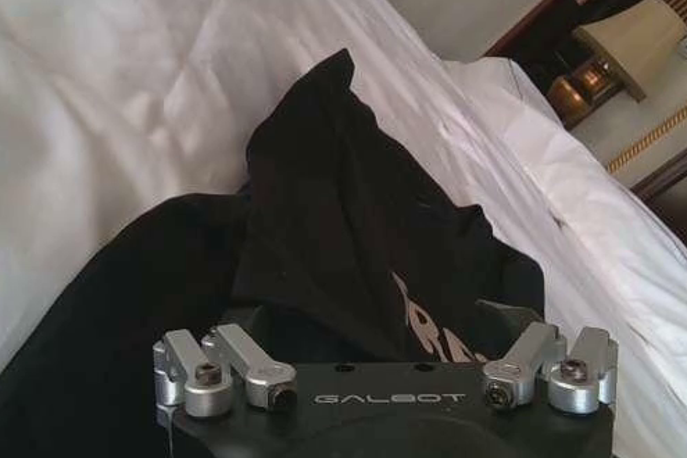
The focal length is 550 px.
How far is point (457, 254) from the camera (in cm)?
47.9
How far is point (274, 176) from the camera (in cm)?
29.5
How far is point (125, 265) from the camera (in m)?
0.186
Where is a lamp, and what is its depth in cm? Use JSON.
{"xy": [636, 40], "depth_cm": 225.0}
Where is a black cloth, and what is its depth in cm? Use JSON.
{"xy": [263, 244], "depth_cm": 24.1}
